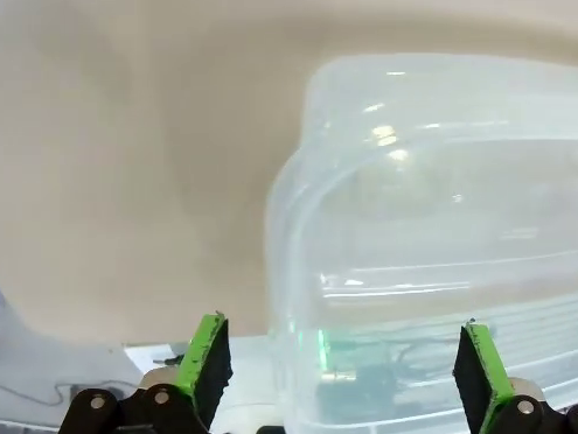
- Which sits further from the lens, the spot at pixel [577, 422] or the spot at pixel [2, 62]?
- The farther one is the spot at pixel [2, 62].
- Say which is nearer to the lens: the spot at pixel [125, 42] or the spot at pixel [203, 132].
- The spot at pixel [125, 42] sits closer.
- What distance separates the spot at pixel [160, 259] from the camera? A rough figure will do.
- I'd say 25 centimeters.
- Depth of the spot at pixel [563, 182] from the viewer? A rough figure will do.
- Looks like 23 centimeters.
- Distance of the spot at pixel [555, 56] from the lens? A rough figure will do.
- Depth: 18 centimeters.
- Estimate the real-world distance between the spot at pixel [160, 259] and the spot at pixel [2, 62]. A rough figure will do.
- They're about 15 centimeters apart.
